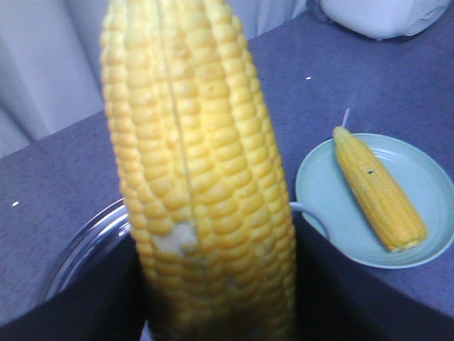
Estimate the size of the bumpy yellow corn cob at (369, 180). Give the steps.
Physical size: about 18.2 cm
Opposite edges: (335, 127), (411, 246)
Size in the image = sqrt((411 - 335)^2 + (246 - 127)^2) = 141 px
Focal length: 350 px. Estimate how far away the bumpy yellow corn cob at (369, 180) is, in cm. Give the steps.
Depth = focal length * physical size / size in the image = 350 * 18.2 / 141 = 45.2 cm
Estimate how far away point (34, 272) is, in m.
0.447
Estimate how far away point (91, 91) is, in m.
0.589
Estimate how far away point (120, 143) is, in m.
0.091
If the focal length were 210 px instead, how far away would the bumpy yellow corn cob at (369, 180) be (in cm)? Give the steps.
Depth = focal length * physical size / size in the image = 210 * 18.2 / 141 = 27.1 cm
